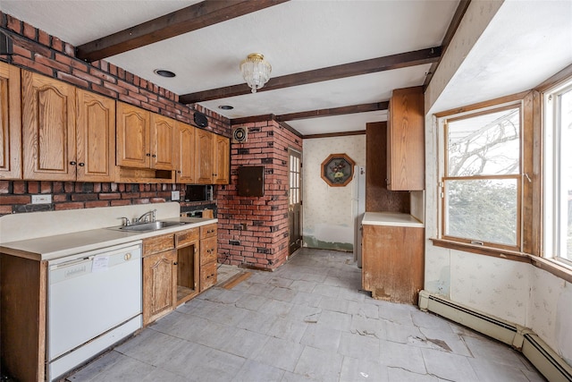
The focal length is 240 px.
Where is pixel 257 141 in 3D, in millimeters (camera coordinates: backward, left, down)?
(-3738, 443, -773)

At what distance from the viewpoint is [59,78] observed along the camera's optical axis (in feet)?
6.03

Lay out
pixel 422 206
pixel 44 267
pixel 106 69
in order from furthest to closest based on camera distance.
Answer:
pixel 422 206
pixel 106 69
pixel 44 267

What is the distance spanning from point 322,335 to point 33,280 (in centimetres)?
209

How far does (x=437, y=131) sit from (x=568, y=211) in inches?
47.7

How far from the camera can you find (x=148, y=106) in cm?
257

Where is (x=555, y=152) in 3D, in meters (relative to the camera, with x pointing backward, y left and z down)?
(-1.72, -1.95, -0.28)

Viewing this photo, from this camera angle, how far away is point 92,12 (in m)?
1.56

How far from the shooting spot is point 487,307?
6.82ft

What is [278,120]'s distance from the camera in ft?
12.2

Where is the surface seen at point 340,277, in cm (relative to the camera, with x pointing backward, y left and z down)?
(-337, -78, 123)

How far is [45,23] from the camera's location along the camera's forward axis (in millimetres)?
1668

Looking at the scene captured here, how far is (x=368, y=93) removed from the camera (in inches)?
111

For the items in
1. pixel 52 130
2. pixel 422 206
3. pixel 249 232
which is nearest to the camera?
pixel 52 130

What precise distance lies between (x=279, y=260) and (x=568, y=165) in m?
3.28

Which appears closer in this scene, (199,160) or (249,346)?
(249,346)

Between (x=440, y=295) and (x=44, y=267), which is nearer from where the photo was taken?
(x=44, y=267)

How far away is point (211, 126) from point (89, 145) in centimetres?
172

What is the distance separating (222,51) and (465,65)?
177cm

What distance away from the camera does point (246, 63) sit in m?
1.92

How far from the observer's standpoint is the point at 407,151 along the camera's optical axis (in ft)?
8.66

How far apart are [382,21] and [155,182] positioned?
8.38 ft

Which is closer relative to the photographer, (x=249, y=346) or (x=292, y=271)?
(x=249, y=346)
